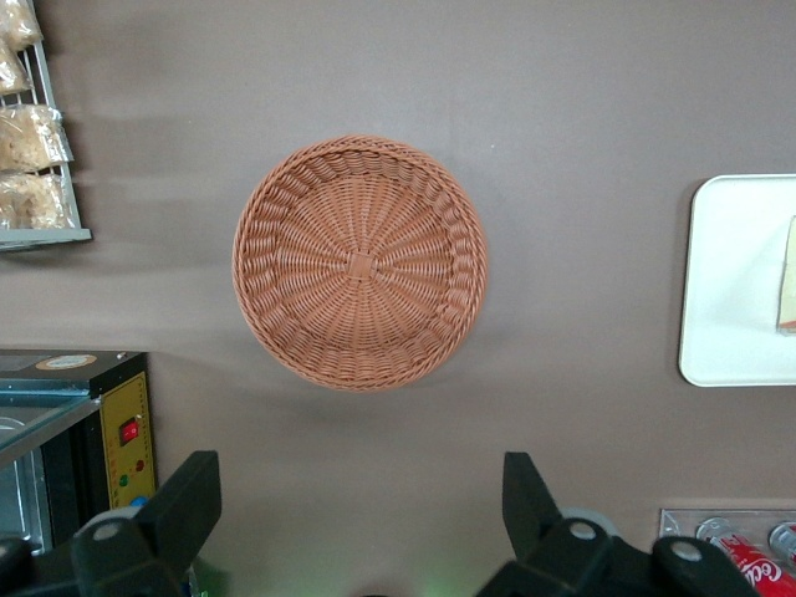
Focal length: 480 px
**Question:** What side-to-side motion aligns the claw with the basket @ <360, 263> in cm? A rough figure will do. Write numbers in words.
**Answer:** Left: four centimetres

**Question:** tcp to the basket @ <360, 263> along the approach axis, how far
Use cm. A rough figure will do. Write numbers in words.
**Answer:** Forty-four centimetres

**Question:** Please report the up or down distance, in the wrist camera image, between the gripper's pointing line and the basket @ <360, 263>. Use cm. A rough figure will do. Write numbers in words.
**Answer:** Up: three centimetres

